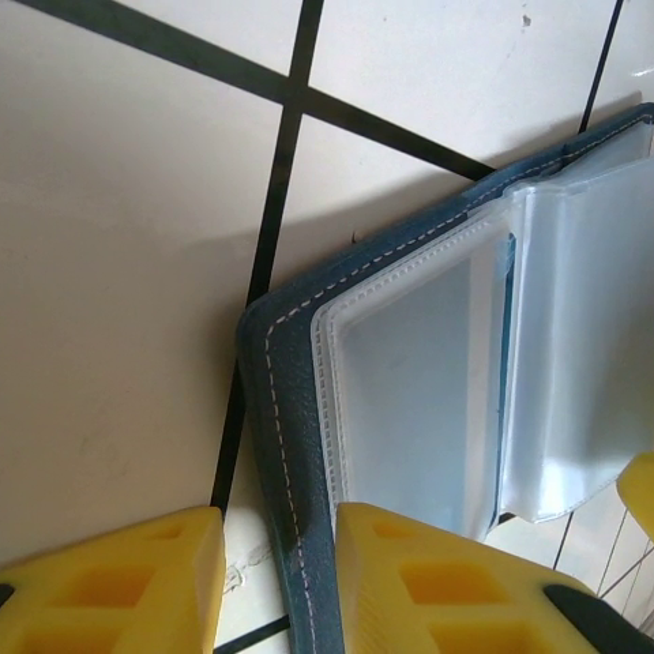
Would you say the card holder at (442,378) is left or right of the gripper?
Looks like right.

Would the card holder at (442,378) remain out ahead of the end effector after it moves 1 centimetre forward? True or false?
true

